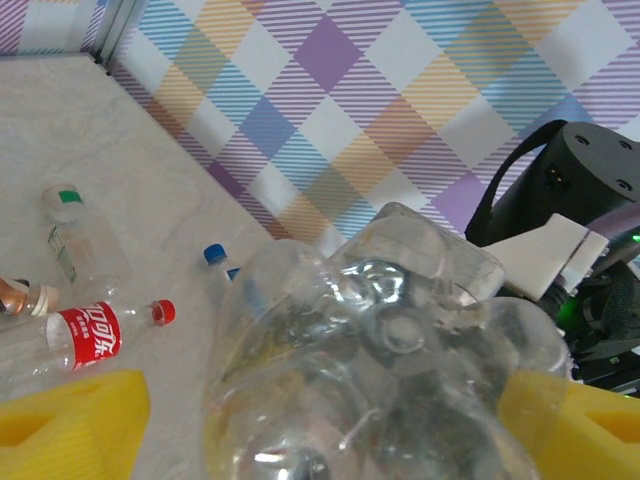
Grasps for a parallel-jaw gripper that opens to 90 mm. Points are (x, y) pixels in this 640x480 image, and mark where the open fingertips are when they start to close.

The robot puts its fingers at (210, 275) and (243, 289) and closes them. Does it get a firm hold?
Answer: No

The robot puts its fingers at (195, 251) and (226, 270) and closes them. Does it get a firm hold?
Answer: Yes

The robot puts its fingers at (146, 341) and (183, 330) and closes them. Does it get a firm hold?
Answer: No

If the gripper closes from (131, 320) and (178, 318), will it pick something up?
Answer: Yes

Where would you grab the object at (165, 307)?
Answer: [[140, 296], [172, 340]]

